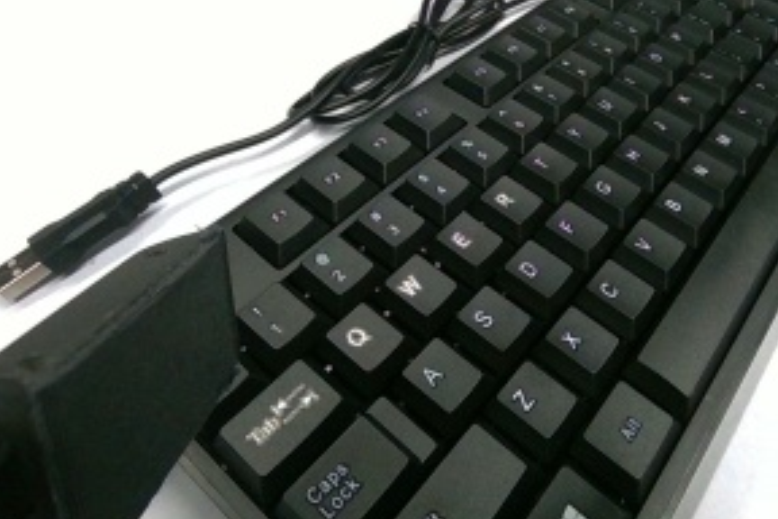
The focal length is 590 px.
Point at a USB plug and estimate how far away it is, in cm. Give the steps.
Location: (71, 239)
Opposite edges: (63, 220), (89, 255)
Span in the image = sqrt((89 - 63)**2 + (255 - 220)**2) = 44 px
Real span ~ 1.2 cm
Depth = focal length * real span / span in the image = 590 * 1.2 / 44 = 16.1 cm
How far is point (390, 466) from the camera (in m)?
0.117
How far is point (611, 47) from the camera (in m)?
0.217
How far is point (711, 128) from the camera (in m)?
0.203
